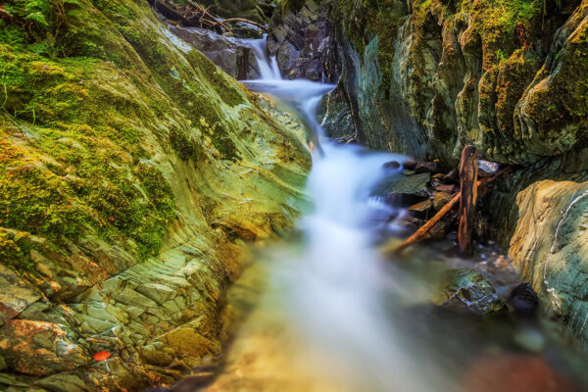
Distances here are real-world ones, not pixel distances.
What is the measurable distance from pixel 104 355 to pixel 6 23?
4.05 meters

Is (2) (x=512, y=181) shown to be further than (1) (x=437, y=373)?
Yes

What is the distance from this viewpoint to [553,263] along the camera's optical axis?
11.6ft

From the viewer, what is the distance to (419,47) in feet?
21.7

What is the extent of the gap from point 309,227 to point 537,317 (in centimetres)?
359

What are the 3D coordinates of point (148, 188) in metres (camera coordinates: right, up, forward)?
(-1.67, 0.08, 3.41)

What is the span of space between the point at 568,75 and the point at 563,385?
3.35m

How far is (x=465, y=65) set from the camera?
5520 millimetres

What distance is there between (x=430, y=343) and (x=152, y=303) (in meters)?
3.18

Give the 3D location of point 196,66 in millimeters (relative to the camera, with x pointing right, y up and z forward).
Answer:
(-2139, 2848, 6508)

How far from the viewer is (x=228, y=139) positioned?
593 cm

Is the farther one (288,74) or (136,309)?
(288,74)

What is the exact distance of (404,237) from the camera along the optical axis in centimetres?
599

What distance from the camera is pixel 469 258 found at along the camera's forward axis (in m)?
5.15

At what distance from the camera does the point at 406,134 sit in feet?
27.8

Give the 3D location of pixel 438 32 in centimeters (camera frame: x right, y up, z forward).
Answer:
(305, 344, 625)

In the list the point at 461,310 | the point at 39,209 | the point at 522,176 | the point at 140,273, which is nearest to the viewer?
the point at 39,209

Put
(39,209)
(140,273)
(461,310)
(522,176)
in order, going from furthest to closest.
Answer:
1. (522,176)
2. (461,310)
3. (140,273)
4. (39,209)

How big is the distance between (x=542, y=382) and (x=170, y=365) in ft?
12.0

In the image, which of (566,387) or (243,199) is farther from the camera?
(243,199)

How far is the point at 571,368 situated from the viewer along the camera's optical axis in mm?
3055

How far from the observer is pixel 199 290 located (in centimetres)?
315

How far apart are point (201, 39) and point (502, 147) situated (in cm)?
1621
